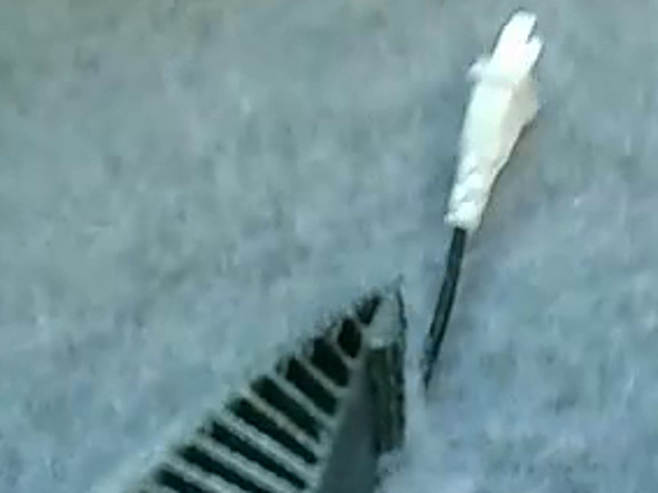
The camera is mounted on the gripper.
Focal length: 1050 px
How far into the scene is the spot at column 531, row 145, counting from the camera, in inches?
approx. 10.3 inches
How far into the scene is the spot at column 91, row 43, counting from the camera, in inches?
approx. 12.4 inches
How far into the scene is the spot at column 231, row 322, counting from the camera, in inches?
approx. 10.3 inches
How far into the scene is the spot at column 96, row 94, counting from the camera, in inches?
approx. 12.0 inches
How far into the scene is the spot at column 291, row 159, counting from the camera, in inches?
approx. 11.0 inches
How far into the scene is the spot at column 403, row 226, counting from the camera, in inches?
approx. 10.3 inches
